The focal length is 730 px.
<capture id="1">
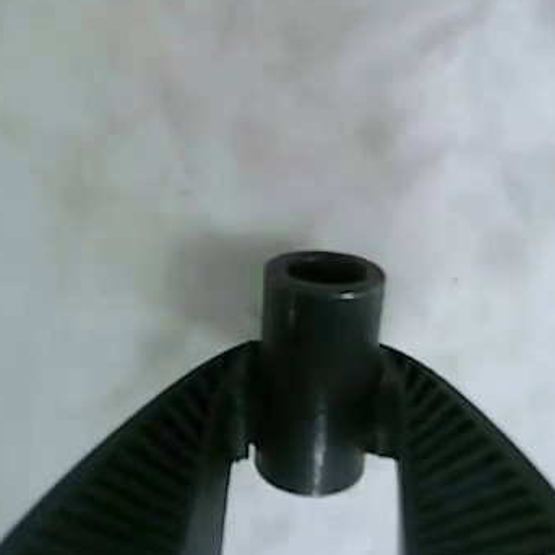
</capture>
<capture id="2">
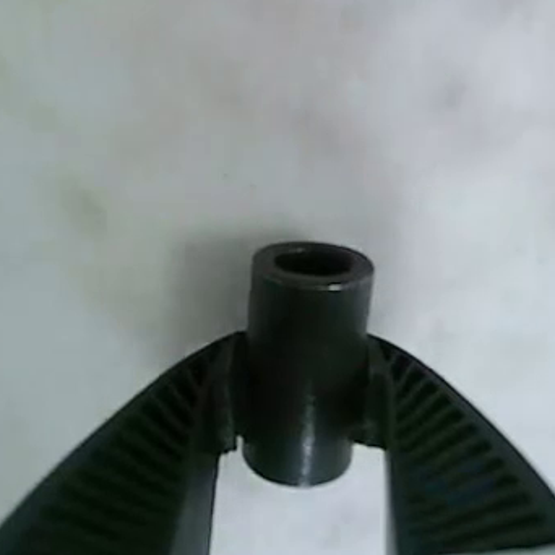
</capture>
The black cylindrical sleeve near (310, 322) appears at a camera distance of 0.11 metres.
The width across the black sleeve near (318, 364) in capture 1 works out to 0.02 metres.
